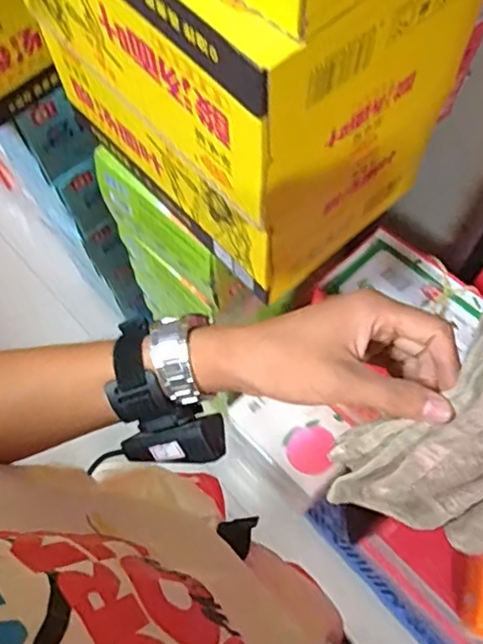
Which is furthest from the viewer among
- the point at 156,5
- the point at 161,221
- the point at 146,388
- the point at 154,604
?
the point at 161,221

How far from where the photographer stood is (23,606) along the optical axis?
0.26 m

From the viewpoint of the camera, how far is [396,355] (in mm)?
391

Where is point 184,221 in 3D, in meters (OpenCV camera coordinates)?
(-0.074, -0.132, 0.782)

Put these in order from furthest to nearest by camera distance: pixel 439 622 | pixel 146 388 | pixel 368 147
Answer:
pixel 439 622 > pixel 368 147 > pixel 146 388

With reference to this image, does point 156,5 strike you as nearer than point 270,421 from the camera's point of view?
Yes

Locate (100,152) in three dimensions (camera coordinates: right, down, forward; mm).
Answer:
(-200, -242, 854)

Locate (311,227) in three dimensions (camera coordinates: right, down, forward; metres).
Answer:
(0.078, -0.105, 0.666)

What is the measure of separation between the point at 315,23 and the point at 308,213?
0.814ft

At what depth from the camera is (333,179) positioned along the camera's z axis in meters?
0.60

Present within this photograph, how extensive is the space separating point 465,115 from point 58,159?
2.193ft

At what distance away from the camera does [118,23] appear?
20.74 inches

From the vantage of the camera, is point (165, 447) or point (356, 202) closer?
point (165, 447)

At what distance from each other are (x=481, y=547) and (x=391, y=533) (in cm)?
90.7

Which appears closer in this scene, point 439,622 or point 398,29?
point 398,29

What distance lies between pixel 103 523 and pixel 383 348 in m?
0.23

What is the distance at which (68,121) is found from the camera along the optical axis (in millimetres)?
981

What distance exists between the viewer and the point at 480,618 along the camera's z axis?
113.1cm

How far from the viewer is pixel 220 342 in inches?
14.59

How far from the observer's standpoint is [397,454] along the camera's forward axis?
363 mm

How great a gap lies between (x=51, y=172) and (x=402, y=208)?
2.081ft

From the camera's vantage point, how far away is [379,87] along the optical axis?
0.52 metres

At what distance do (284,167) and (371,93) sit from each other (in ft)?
0.34
